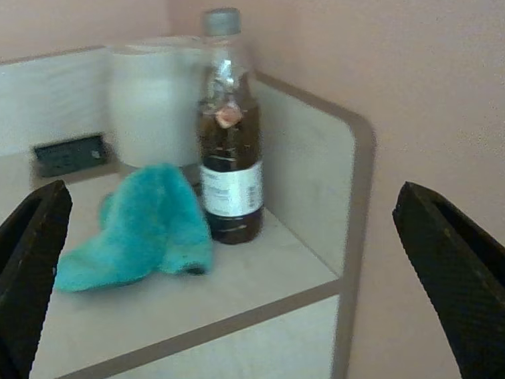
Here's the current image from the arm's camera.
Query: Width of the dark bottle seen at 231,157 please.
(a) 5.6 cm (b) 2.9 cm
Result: a
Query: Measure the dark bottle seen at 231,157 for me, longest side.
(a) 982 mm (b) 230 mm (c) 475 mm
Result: b
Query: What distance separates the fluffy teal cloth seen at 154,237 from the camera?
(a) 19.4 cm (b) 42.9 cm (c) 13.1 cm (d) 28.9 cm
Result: b
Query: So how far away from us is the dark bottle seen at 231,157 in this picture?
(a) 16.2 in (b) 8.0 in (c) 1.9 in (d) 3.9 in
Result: a
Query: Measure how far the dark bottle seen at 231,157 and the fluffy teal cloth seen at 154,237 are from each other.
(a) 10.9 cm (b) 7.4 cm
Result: a
